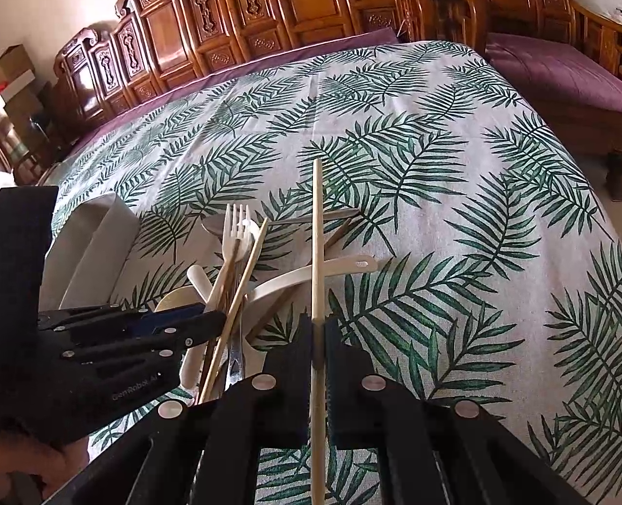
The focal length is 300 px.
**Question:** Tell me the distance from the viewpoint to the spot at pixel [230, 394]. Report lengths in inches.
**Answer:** About 2.9 in.

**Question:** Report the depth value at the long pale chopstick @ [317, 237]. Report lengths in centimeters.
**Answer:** 15.8 cm from the camera.

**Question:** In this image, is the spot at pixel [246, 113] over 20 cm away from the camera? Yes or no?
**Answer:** Yes

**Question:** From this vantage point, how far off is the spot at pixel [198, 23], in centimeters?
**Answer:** The spot at pixel [198, 23] sits about 98.0 cm away.

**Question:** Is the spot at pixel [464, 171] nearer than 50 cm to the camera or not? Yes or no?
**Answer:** Yes

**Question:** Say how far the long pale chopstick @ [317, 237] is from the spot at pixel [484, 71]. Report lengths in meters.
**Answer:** Best guess: 0.453 m.

